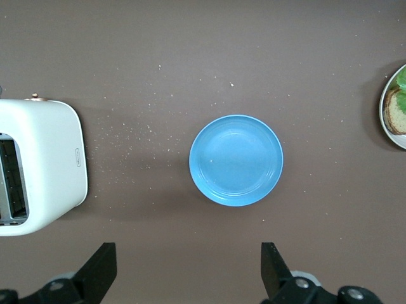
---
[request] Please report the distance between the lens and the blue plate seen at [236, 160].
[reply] 53.5 centimetres
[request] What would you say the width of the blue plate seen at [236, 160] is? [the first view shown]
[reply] 19.9 centimetres
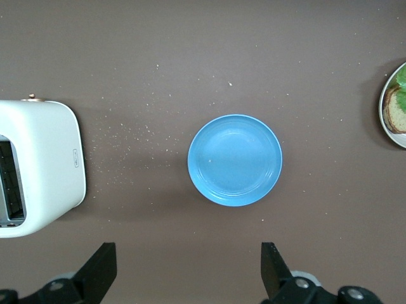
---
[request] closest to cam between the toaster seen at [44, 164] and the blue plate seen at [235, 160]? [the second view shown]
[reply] the toaster
